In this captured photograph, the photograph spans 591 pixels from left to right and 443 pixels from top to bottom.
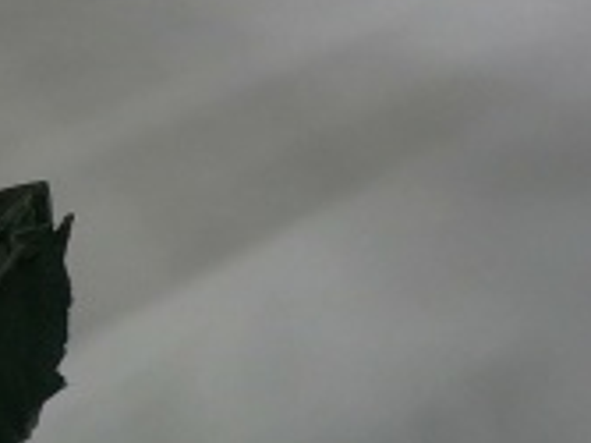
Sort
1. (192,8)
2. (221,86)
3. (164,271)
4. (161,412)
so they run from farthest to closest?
1. (192,8)
2. (221,86)
3. (164,271)
4. (161,412)

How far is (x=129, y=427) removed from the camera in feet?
0.594

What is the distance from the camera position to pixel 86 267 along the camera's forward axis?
214mm

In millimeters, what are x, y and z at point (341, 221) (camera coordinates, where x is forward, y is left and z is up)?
(226, -13, 0)

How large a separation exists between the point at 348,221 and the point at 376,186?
0.057ft

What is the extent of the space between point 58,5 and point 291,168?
0.136 meters

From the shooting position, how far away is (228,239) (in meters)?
0.221

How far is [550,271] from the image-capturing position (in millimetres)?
213

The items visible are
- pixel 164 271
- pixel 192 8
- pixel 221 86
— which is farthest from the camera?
pixel 192 8

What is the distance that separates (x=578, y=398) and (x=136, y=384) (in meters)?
0.107

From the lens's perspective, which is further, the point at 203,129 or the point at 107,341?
the point at 203,129

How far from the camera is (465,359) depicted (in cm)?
19.4

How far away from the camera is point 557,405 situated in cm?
18.5

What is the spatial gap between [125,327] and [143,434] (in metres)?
0.031

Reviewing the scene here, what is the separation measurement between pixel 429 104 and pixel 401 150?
26mm

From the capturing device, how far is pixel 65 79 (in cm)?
27.4

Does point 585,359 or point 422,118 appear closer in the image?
point 585,359

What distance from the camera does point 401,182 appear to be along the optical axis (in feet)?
0.778

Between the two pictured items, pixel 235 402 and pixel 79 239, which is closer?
pixel 235 402

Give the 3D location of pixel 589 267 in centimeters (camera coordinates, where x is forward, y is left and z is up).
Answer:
(21.4, -8.1, -1.3)

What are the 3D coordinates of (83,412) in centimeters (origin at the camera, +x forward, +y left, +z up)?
(18.3, 5.1, -4.6)

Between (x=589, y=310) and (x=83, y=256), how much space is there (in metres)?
0.139

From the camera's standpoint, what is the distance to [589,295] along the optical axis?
20.7 cm
